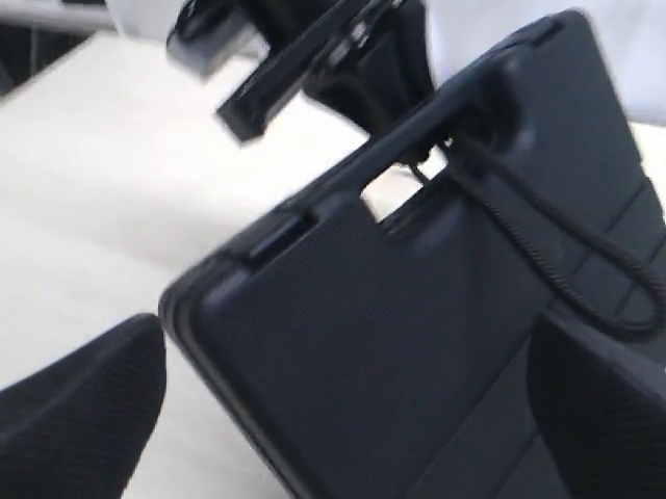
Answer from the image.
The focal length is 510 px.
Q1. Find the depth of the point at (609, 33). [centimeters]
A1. Its depth is about 48.7 centimeters.

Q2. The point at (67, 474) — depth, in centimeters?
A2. It's roughly 8.1 centimeters from the lens.

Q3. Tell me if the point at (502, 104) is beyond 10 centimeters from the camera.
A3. Yep

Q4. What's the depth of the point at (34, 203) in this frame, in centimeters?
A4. 52.5 centimeters, roughly.

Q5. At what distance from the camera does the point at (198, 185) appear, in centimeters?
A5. Depth: 52.8 centimeters.

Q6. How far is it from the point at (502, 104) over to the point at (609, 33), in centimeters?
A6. It's about 34.9 centimeters.

